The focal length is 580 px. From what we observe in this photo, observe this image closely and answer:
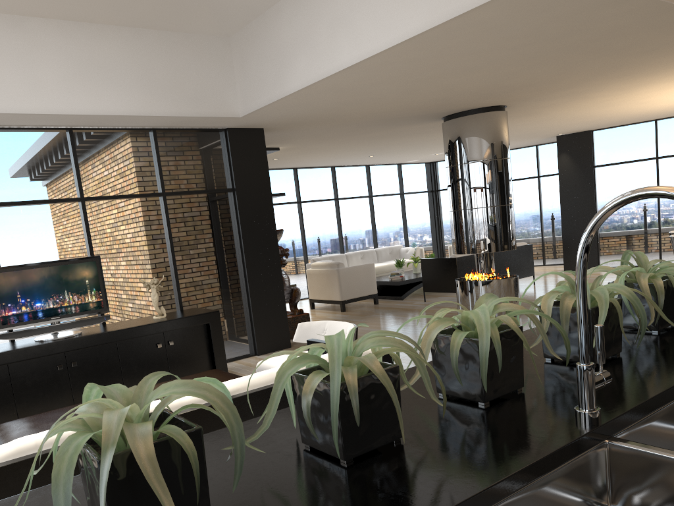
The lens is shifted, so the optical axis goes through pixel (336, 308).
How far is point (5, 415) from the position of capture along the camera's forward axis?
503cm

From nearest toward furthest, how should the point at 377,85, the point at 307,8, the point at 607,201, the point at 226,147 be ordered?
1. the point at 307,8
2. the point at 377,85
3. the point at 226,147
4. the point at 607,201

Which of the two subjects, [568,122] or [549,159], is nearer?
[568,122]

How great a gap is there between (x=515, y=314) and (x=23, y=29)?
5432 millimetres

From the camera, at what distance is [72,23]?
5240 millimetres

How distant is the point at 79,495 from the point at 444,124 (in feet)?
24.8

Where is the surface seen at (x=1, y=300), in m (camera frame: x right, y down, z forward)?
(-2.98, -0.08, 5.16)

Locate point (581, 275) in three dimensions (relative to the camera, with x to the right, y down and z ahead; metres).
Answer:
(0.45, -0.06, 1.06)

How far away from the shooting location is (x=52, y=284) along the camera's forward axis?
5.40 metres

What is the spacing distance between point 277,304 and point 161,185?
1976 millimetres

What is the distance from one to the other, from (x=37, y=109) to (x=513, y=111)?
19.3 ft

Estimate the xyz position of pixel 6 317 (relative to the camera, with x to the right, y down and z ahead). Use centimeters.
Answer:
(-295, 8, 519)

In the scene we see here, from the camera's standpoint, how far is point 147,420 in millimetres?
874

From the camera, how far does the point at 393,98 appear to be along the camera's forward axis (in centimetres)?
619

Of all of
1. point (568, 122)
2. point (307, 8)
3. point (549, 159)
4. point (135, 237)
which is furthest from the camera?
point (549, 159)

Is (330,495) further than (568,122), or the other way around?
(568,122)

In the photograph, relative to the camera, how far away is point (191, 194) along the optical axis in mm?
6664

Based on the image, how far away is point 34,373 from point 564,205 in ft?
33.6

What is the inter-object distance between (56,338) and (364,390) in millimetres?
4977

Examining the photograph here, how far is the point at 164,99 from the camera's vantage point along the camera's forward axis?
5.77 m

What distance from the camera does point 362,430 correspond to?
3.39 ft

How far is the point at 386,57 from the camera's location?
459 cm

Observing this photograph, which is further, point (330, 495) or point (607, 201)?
point (607, 201)
